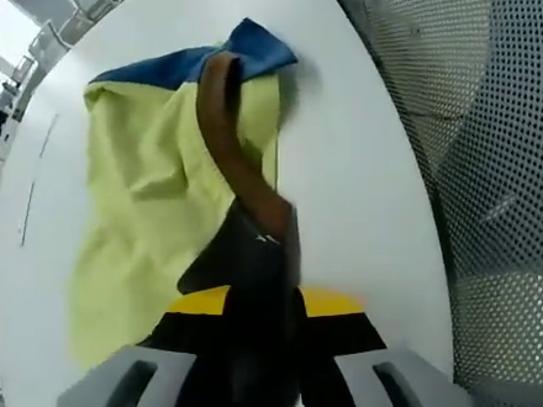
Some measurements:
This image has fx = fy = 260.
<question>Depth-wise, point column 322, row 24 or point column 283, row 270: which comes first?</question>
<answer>point column 283, row 270</answer>
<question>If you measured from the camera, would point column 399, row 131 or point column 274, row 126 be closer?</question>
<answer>point column 399, row 131</answer>
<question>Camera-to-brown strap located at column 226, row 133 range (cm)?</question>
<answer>15.3</answer>
